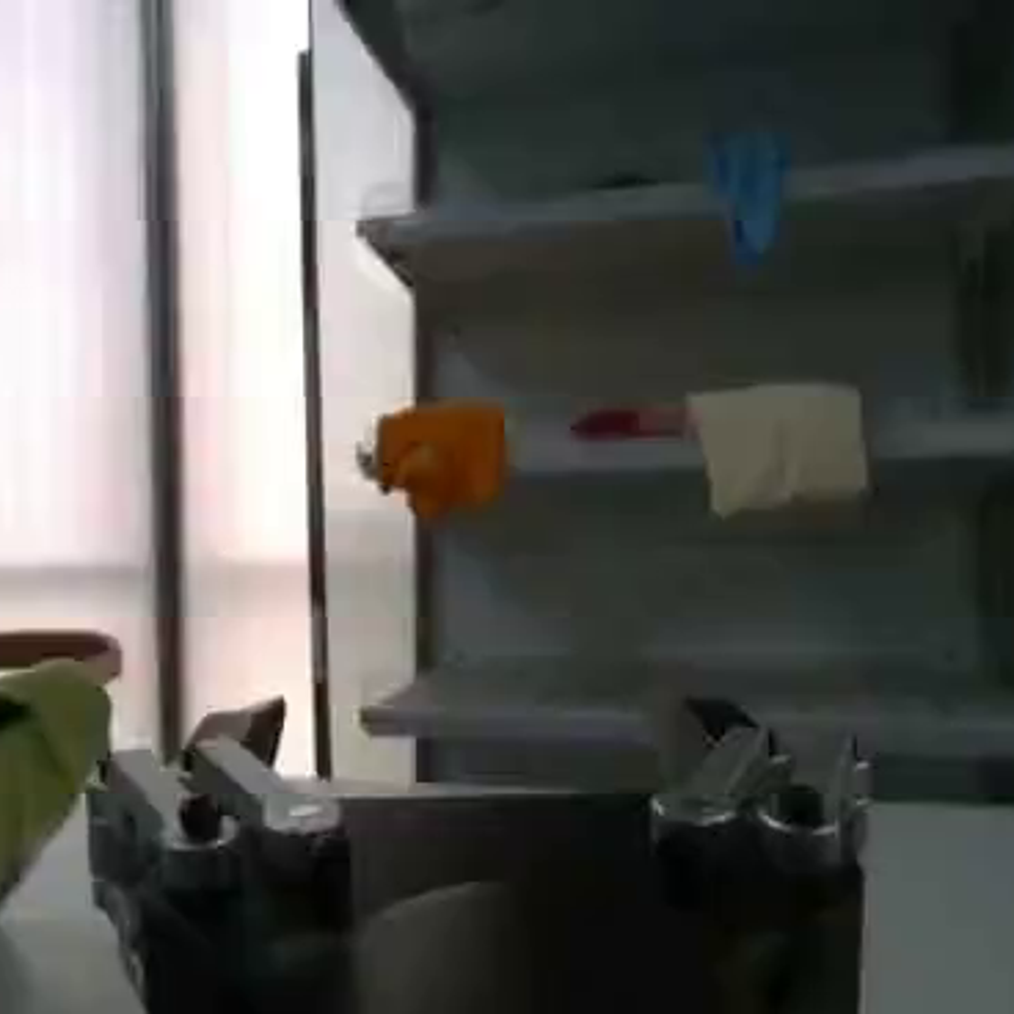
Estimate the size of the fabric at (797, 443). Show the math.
Physical size: about 19.4 cm
Edges: (703, 456), (864, 434)
Apparent size = sqrt((864 - 703)^2 + (456 - 434)^2) = 162 px
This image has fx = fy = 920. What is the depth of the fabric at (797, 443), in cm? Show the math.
Distance from the camera = focal length * physical size / apparent size = 920 * 19.4 / 162 = 110.2 cm
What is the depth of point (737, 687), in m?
1.33
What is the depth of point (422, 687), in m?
1.42
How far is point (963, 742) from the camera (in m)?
1.10
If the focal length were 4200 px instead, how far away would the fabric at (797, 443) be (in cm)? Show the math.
Distance from the camera = focal length * physical size / apparent size = 4200 * 19.4 / 162 = 503.0 cm
